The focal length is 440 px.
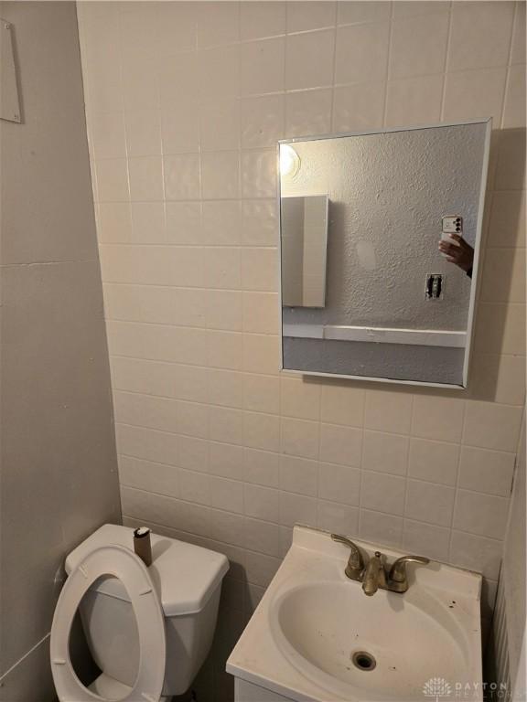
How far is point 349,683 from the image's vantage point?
36.2 inches

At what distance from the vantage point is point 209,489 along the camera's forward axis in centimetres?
134

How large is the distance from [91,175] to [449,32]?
0.95 metres

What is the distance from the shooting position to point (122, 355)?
4.47ft

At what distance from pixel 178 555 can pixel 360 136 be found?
1.16m

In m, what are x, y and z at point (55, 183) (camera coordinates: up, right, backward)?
(0.44, -0.55, -1.16)

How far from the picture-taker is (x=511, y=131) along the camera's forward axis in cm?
86

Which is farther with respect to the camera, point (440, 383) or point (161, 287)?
point (161, 287)

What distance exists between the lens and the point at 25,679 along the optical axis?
1.20 m

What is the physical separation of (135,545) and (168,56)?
1265 mm

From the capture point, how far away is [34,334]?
1.14 metres

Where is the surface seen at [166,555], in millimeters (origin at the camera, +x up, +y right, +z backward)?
(-573, -273, -1237)

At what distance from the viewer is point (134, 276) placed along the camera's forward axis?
128cm

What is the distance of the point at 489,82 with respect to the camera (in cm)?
86

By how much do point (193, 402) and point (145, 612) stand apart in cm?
55

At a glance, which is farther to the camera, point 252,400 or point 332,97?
point 252,400

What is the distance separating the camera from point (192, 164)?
44.9 inches

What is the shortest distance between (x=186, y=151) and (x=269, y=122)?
235mm

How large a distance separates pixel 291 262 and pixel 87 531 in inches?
40.5

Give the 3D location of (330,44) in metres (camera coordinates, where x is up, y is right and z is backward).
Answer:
(0.67, 0.15, -0.96)

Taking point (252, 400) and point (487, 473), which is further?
point (252, 400)
